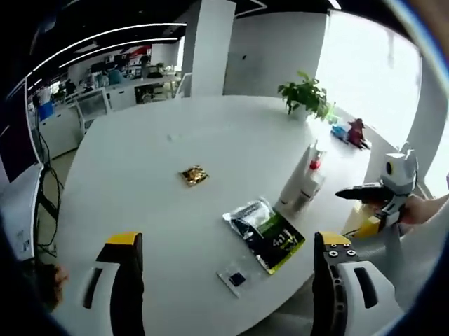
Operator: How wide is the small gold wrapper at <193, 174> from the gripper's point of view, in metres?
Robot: Somewhere near 0.061 metres.
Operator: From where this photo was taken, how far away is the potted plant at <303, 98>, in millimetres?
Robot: Roughly 814 millimetres from the viewpoint.
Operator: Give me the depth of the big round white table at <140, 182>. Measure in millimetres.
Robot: It's about 348 millimetres away.
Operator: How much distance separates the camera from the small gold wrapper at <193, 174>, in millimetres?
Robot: I'd estimate 393 millimetres.
